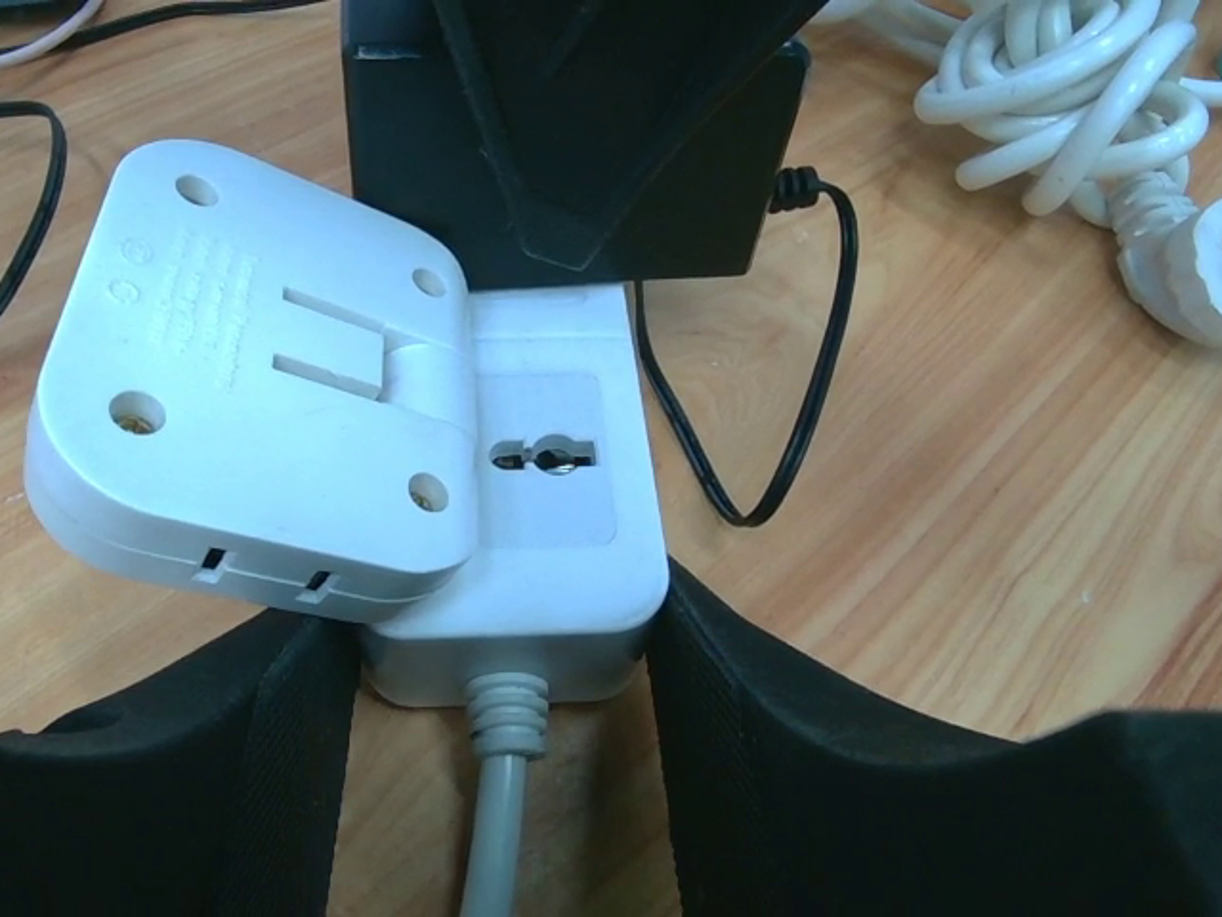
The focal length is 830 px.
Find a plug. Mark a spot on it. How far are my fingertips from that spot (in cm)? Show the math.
Where the fingertips would meet: at (512, 569), depth ≈ 14.9 cm
Plug: at (1219, 258), depth ≈ 18.0 cm
Ahead = object depth − fingertip depth = 18.0 − 14.9 = 3.1 cm
Right of the fingertips ≈ 15.6 cm
Down from the fingertips ≈ -6.4 cm
Straight-line distance = √(ahead² + right² + down²) = √(3.1² + 15.6² + (-6.4)²) = 17.1 cm
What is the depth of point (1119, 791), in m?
0.039
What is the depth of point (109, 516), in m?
0.085
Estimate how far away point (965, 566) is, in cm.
16.5
